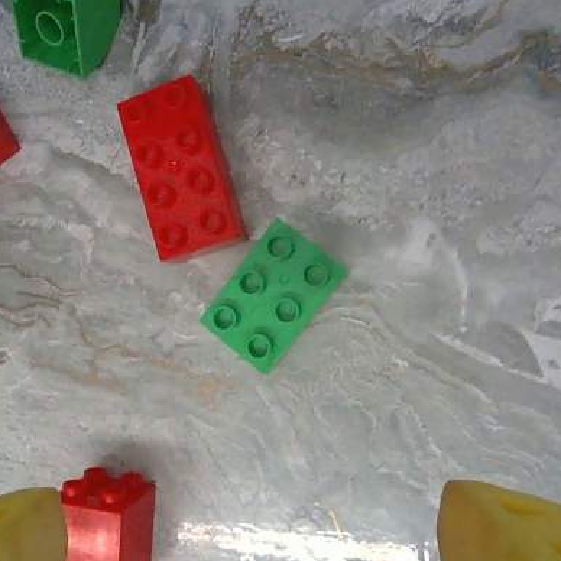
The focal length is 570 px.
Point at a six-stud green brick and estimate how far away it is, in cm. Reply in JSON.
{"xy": [273, 294], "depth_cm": 20.3}
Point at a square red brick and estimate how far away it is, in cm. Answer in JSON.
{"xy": [107, 537], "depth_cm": 20.4}
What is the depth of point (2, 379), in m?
0.250
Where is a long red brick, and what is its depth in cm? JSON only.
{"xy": [181, 168], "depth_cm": 20.9}
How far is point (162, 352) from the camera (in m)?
0.232
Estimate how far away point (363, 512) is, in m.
0.214
